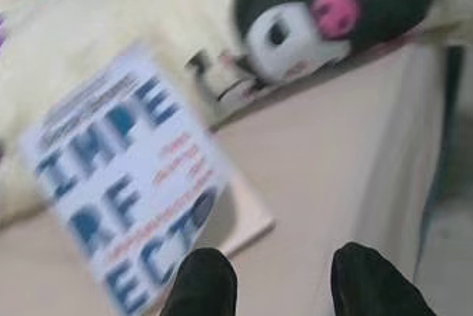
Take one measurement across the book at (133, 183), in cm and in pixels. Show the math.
True size: about 14.5 cm
Edges: (67, 229), (207, 132)
Size in pixels = sqrt((207 - 67)^2 + (229 - 132)^2) = 170 px
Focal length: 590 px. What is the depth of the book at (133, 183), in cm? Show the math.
Distance from the camera = focal length * true size / size in pixels = 590 * 14.5 / 170 = 50.3 cm
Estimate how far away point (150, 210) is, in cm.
48.5
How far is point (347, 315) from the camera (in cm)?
9.1
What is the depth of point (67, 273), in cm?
51.3
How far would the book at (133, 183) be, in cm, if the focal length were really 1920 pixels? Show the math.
Distance from the camera = focal length * true size / size in pixels = 1920 * 14.5 / 170 = 163.8 cm
